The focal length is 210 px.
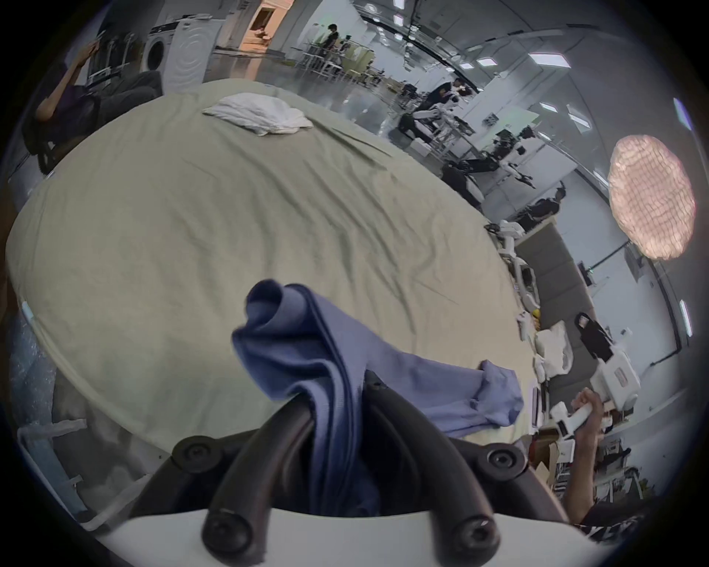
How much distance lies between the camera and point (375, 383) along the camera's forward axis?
93 millimetres

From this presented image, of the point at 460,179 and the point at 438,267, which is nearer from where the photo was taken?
the point at 438,267

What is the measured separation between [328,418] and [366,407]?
1.8cm

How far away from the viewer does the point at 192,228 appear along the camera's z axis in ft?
0.755

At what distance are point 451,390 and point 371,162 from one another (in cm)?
63.4

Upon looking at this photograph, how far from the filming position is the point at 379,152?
26.81 inches

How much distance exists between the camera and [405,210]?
1.763 ft

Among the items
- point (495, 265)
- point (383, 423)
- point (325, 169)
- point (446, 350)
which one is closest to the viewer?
point (383, 423)

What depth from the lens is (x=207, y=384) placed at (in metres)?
0.170

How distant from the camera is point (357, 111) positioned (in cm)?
264.3

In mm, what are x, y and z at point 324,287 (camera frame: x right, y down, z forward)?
(-45, 5, 301)

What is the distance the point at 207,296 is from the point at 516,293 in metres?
1.109

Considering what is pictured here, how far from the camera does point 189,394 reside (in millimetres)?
153

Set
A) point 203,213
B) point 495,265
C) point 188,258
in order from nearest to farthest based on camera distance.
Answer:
point 188,258 → point 203,213 → point 495,265

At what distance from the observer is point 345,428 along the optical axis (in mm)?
76

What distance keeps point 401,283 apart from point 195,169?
44.4 cm

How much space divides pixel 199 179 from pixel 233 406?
35.2 cm

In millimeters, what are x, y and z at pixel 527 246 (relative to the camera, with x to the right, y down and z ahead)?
(1156, -257, 1082)

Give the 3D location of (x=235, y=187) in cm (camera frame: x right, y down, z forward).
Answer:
(-20.4, -16.6, 29.7)

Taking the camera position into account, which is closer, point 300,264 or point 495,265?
point 300,264

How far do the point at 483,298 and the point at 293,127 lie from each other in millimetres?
751

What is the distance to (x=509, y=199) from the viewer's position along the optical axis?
246.1cm

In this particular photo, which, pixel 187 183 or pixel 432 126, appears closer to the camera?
pixel 187 183
